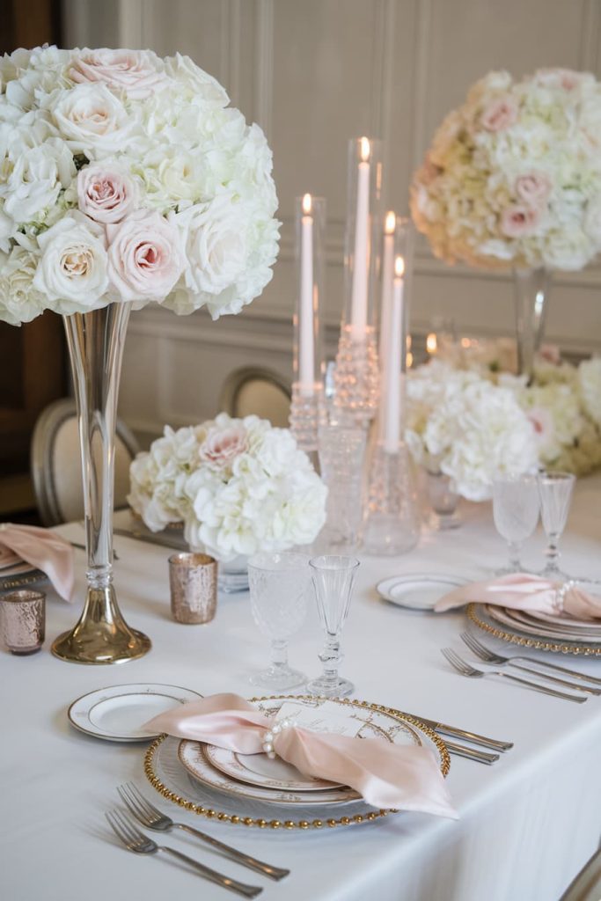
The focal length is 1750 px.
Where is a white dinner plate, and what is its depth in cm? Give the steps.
Location: (267, 765)
Opposite edges: (198, 780), (416, 728)
Apparent size = √((416 − 198)² + (780 − 728)²) = 224 px
Physical size ≈ 24.4 cm
Depth = focal length × physical size / apparent size = 1750 × 24.4 / 224 = 190.6 cm
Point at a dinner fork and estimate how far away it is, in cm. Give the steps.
Location: (167, 824)
Opposite edges: (117, 789), (283, 877)
Apparent size = √((283 − 117)² + (877 − 789)²) = 188 px
Physical size ≈ 19.6 cm
Depth = focal length × physical size / apparent size = 1750 × 19.6 / 188 = 182.4 cm
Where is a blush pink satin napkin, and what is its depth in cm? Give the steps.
Location: (317, 754)
Opposite edges: (155, 716), (447, 792)
Apparent size = √((447 − 155)² + (792 − 716)²) = 302 px
Physical size ≈ 32.3 cm
Depth = focal length × physical size / apparent size = 1750 × 32.3 / 302 = 187.2 cm
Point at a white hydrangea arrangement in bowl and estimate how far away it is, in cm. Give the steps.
Location: (230, 487)
Opposite edges: (129, 472), (325, 502)
Apparent size = √((325 − 129)² + (502 − 472)²) = 198 px
Physical size ≈ 28.7 cm
Depth = focal length × physical size / apparent size = 1750 × 28.7 / 198 = 253.7 cm
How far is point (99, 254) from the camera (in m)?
2.037
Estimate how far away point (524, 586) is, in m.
2.466
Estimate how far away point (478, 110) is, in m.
3.367
